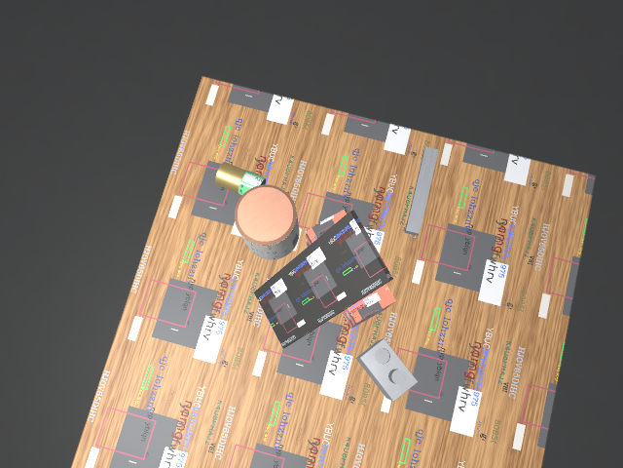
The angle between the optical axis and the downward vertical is 12°.
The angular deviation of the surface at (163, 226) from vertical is 90°.
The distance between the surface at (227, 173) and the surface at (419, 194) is 10.2 inches.
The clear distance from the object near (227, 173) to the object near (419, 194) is 7.8 inches.
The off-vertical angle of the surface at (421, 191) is 89°.
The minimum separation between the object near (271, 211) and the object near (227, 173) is 0.4 inches.
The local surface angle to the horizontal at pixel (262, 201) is 0°.
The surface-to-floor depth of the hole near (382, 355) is 0.3 inches.
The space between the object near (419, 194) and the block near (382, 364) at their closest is 5.9 inches.
